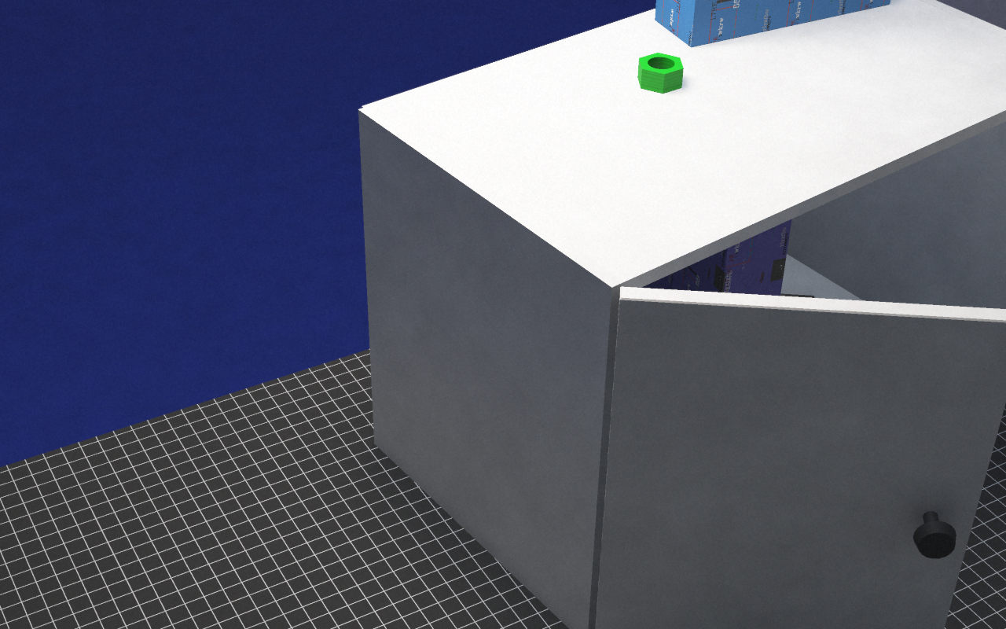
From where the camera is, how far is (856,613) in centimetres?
107.0

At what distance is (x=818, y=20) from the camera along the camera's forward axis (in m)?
1.259

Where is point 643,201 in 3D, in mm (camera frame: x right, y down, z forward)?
(96, -77, 1019)

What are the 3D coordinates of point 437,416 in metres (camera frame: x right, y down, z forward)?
(-0.052, 0.081, 1.194)

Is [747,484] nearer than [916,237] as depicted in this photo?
Yes

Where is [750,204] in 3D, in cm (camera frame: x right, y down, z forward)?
(16.9, -7.5, 101.8)

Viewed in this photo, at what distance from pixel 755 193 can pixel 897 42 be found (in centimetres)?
28.3

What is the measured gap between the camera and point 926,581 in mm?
1046

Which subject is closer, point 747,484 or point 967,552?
point 747,484

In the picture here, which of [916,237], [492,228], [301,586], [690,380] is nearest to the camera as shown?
[690,380]

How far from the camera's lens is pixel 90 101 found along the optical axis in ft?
12.278

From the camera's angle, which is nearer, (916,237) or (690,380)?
(690,380)

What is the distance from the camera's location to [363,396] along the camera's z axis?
4.477 ft

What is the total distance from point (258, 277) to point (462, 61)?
3.582 ft

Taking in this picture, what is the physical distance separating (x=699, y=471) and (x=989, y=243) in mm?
473

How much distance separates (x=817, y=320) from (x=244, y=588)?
0.512m

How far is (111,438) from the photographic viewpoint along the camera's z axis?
4.307 ft

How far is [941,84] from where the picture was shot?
1.166 metres

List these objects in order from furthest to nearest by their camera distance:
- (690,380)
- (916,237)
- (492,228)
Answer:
(916,237), (492,228), (690,380)

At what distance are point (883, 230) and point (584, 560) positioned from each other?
524 millimetres

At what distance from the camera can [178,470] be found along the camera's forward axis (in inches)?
50.40

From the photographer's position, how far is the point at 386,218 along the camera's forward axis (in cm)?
114.4

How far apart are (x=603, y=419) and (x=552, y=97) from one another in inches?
10.85
